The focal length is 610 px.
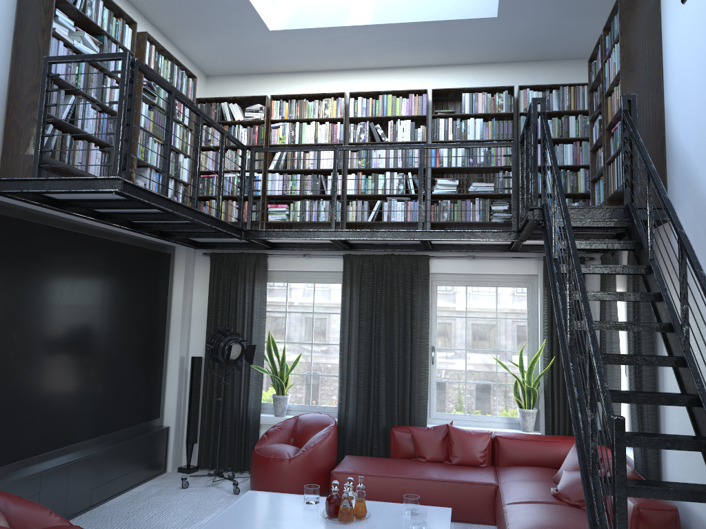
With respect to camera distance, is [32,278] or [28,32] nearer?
[28,32]

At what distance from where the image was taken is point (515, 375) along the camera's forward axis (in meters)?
6.20

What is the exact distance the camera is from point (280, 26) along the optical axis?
20.1 ft

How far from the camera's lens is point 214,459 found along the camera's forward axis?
6.63 m

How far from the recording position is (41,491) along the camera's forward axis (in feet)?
15.1

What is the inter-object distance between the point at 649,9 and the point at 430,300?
3.46m

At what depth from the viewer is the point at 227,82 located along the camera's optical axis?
287 inches

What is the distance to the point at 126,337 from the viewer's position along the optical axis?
5.87 metres

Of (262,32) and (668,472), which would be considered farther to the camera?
(262,32)

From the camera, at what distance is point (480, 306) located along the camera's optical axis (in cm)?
655

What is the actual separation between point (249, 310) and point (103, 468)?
2.12 meters

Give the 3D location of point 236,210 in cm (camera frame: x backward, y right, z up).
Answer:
(-678, -130, 33)

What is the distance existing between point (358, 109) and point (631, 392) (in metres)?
4.47

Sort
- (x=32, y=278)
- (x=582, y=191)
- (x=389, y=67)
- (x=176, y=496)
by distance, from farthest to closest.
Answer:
1. (x=389, y=67)
2. (x=582, y=191)
3. (x=176, y=496)
4. (x=32, y=278)

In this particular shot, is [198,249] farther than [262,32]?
Yes

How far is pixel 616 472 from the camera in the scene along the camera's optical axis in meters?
2.19

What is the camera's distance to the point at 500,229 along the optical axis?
6470 millimetres

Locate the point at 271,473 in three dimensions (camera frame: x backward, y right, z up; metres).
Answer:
(-5.60, -0.74, -2.14)

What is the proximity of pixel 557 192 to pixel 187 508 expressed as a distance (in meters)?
4.09

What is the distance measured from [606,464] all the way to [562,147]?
3057mm

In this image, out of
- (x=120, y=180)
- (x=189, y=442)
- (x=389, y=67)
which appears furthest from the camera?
(x=389, y=67)

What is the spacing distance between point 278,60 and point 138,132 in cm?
216

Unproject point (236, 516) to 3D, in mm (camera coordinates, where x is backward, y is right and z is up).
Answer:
(-4415, -840, -1998)
